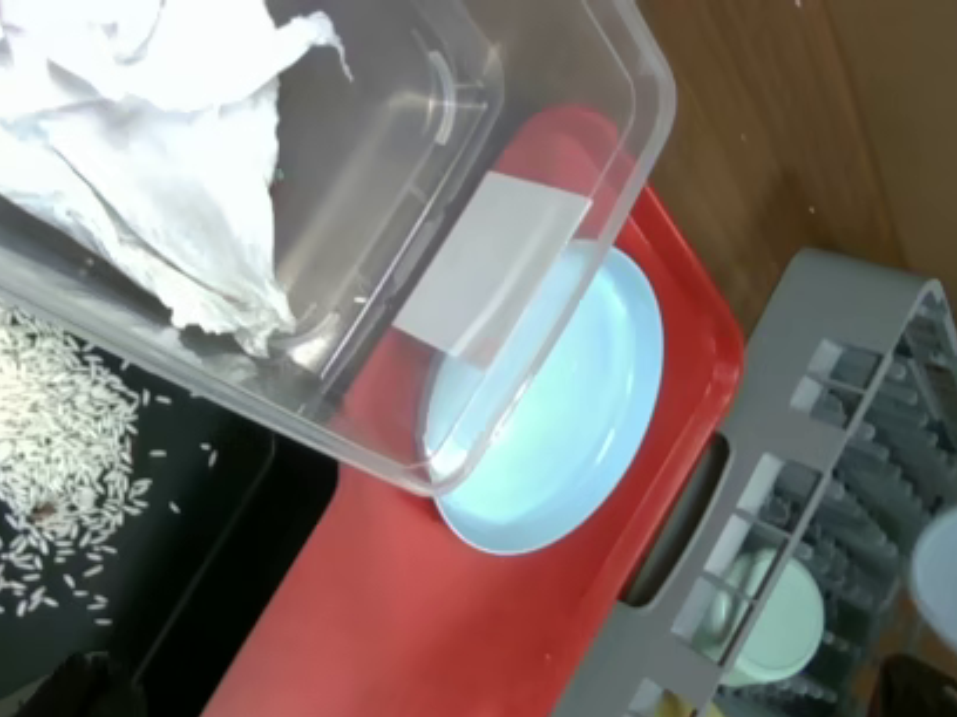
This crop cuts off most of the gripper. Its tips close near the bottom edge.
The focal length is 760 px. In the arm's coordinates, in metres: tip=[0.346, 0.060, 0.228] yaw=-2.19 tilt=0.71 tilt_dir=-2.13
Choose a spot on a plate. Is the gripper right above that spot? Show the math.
Plate: pixel (554, 465)
Where the gripper would land: (137, 374)
Gap right in the image ≈ 0.251 m
Gap up in the image ≈ -0.147 m
Image right, in the arm's axes = (cos(yaw), sin(yaw)) = (cos(-2.19), sin(-2.19)) = (-0.580, -0.814)
Image up, in the arm's axes = (-sin(yaw), cos(yaw)) = (0.814, -0.580)
Move = gap right × image right + gap up × image up = 0.251 × (-0.580, -0.814) + (-0.147) × (0.814, -0.580) = (-0.265, -0.119) m
Goal = tip + move = (0.346, 0.060) + (-0.265, -0.119) = (0.081, -0.059) m
Distance to move = √((-0.265)² + (-0.119)²) = 0.290 m
Lined up (within 0.02 m)? 0.290 ≥ 0.02, so no
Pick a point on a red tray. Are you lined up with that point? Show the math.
Red tray: pixel (402, 668)
Where the gripper would land: (137, 374)
Gap right in the image ≈ 0.135 m
Gap up in the image ≈ -0.245 m
Image right, in the arm's axes = (cos(yaw), sin(yaw)) = (cos(-2.19), sin(-2.19)) = (-0.580, -0.814)
Image up, in the arm's axes = (-sin(yaw), cos(yaw)) = (0.814, -0.580)
Move = gap right × image right + gap up × image up = 0.135 × (-0.580, -0.814) + (-0.245) × (0.814, -0.580) = (-0.278, 0.032) m
Goal = tip + move = (0.346, 0.060) + (-0.278, 0.032) = (0.068, 0.092) m
Distance to move = √((-0.278)² + 0.032²) = 0.280 m
Lined up (within 0.02 m)? 0.280 ≥ 0.02, so no
